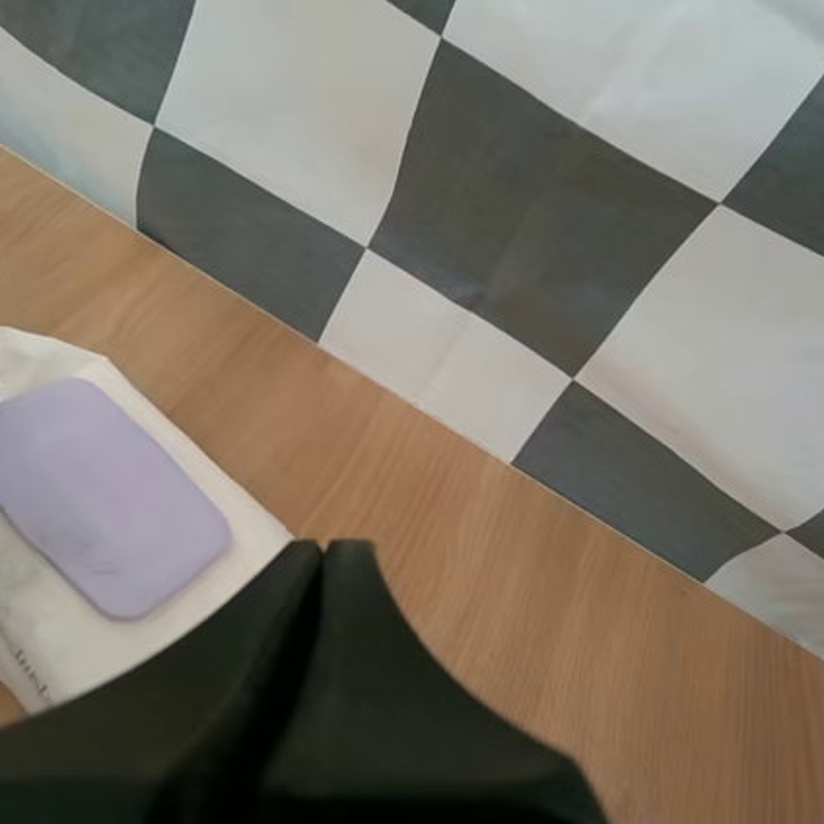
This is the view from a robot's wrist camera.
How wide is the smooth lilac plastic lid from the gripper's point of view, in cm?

about 6.9 cm

